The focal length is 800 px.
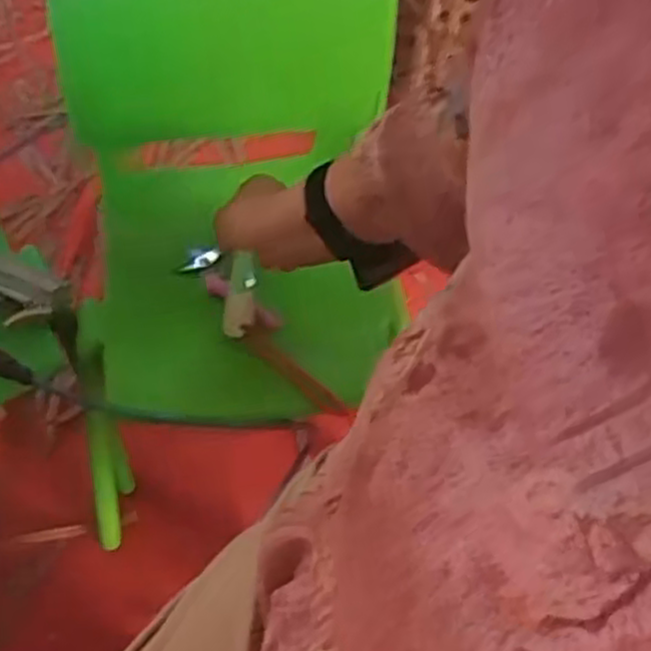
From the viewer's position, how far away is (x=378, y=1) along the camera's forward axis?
846 mm

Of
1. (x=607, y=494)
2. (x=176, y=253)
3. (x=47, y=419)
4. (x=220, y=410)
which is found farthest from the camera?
(x=47, y=419)

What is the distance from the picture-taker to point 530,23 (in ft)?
0.769

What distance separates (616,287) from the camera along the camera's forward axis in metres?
0.201

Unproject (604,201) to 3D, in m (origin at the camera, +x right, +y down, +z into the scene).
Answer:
(0.062, -0.027, 0.196)

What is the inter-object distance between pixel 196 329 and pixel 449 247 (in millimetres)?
386

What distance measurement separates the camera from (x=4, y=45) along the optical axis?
183.3 cm

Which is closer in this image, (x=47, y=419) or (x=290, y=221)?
(x=290, y=221)

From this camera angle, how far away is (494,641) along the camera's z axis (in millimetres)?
213

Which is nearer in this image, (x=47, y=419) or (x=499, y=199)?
(x=499, y=199)

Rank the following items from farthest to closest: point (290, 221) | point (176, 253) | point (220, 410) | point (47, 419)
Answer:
1. point (47, 419)
2. point (176, 253)
3. point (220, 410)
4. point (290, 221)

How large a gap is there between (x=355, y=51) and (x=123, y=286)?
1.157 feet

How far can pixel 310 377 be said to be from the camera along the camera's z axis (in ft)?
2.594

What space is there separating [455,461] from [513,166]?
8.1 centimetres

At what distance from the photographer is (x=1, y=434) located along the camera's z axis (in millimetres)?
966

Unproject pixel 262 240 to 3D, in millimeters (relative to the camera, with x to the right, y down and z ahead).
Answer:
(-51, -66, 639)

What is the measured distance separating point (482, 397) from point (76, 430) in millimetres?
902

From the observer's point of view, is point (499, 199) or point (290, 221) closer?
point (499, 199)

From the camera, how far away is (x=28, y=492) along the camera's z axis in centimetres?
95.2

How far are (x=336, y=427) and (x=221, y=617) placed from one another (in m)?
0.382

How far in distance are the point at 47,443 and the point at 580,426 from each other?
3.051ft

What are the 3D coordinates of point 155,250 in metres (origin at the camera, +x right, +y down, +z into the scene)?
(-0.184, -0.080, 0.860)

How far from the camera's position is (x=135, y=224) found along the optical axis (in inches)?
34.47
